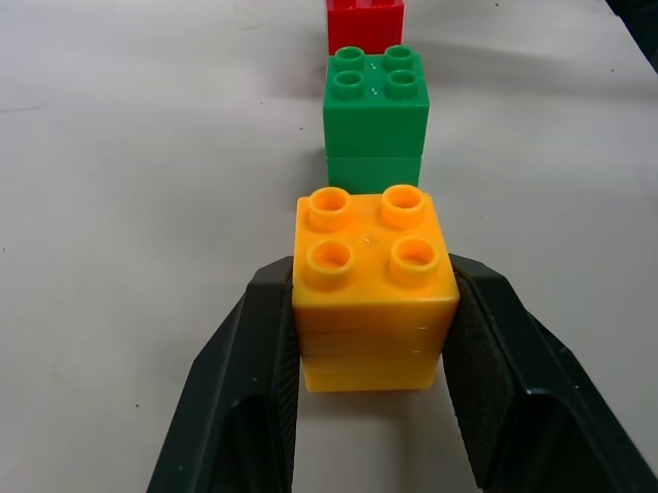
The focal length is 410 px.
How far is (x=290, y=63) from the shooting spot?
0.203 metres

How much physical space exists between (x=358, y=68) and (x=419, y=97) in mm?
25

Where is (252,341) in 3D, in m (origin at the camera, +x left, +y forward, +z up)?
(0.012, 0.064, -0.015)

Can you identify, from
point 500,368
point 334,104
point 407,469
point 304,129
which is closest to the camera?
point 500,368

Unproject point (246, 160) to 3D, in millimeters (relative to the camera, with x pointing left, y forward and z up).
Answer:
(32, 159, 34)

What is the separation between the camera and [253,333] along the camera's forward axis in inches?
2.58

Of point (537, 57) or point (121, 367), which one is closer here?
point (121, 367)

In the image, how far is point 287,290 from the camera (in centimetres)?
7.6

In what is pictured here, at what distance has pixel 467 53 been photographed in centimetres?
20.3

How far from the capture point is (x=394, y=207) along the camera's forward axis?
0.086 meters

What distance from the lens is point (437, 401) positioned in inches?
3.60

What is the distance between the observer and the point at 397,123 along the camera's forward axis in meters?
0.118

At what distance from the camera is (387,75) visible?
126mm

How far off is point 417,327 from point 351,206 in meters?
0.029

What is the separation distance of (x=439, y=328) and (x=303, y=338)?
0.027 m

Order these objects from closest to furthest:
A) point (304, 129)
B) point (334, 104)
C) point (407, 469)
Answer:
point (407, 469) < point (334, 104) < point (304, 129)

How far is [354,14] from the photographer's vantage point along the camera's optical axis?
0.157 meters

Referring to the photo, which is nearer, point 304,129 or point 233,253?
point 233,253

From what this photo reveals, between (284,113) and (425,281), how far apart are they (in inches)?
5.01

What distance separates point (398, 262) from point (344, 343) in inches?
0.85

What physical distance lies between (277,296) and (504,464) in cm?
4.7

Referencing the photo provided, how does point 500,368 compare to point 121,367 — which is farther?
point 121,367

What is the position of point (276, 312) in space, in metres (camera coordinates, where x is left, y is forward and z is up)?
(0.009, 0.069, -0.011)
